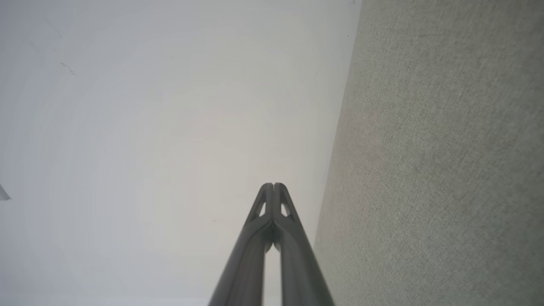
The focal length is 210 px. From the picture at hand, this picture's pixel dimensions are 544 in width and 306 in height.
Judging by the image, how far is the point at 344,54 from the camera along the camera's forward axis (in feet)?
1.605

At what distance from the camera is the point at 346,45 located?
48.3 centimetres
